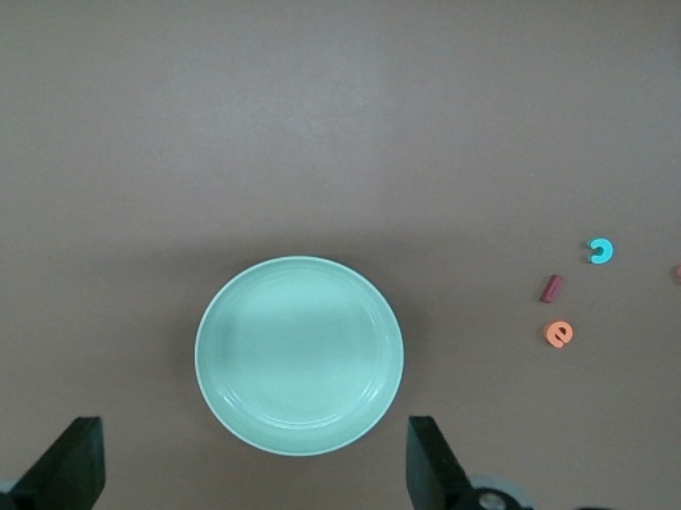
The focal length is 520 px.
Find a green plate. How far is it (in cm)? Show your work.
Location: (301, 339)
Endpoints: (227, 284), (370, 427)
Apparent span = √((370 − 227)² + (427 − 284)²) = 202 px
Actual span ≈ 19.5 cm
Distance = focal length × actual span / apparent span = 520 × 19.5 / 202 = 50.2 cm
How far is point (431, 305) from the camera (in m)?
0.503
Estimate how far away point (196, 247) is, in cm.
49.6
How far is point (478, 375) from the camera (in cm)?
51.2
